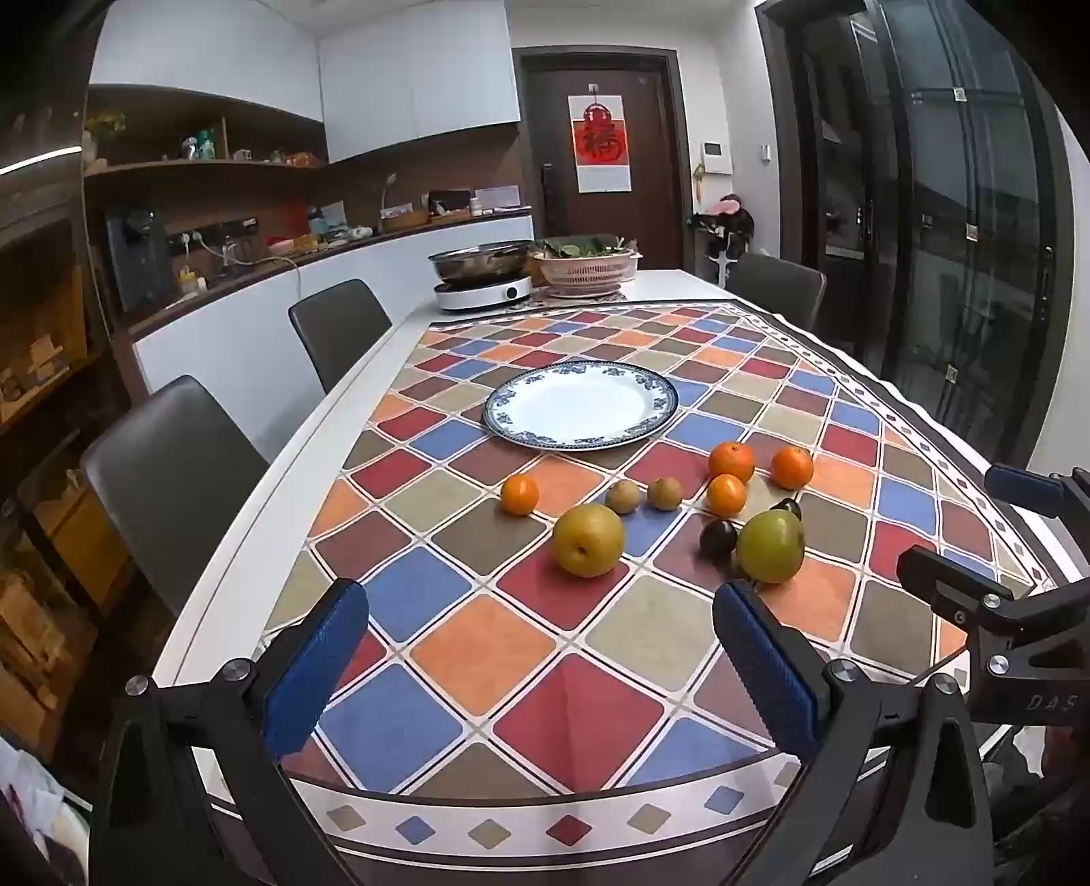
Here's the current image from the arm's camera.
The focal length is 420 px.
Moving a pointer leftward across the image, is the small orange seen at (792, 465) reached after the large yellow fruit seen at (588, 533)?
=> No
Would the right arm have the shorter reach to the small orange seen at (792, 465), if arms stood at the photo's left and right edges?
=> Yes
